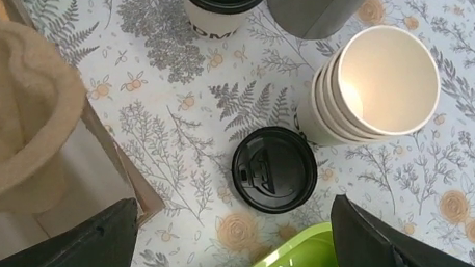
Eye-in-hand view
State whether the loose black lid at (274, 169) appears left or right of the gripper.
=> right
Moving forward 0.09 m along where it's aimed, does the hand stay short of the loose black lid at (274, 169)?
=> yep
